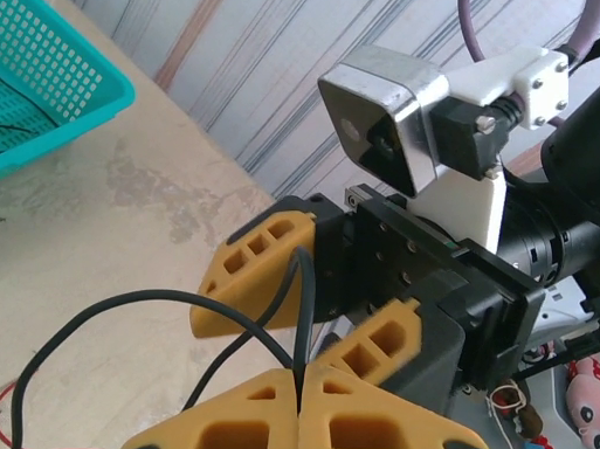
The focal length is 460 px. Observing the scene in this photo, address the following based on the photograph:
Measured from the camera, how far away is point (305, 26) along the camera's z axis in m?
0.694

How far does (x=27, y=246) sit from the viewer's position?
46.4 centimetres

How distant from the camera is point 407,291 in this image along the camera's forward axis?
0.150m

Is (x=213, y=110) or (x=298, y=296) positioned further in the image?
(x=213, y=110)

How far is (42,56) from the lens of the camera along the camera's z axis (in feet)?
1.788

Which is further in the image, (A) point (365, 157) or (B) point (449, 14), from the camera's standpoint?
(B) point (449, 14)

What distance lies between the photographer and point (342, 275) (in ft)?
0.698

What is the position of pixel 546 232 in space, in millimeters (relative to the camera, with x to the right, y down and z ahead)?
(108, 3, 200)

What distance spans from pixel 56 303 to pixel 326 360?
1.321ft

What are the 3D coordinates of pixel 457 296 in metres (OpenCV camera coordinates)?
(0.050, 0.023, 0.145)

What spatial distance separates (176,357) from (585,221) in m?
0.425

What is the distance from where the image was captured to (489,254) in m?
0.166

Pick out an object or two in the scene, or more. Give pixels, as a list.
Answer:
- black cable [95, 310]

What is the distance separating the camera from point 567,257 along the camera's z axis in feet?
0.680

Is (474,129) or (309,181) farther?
(309,181)

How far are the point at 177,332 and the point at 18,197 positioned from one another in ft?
0.750

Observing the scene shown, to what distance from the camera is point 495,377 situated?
0.162 meters
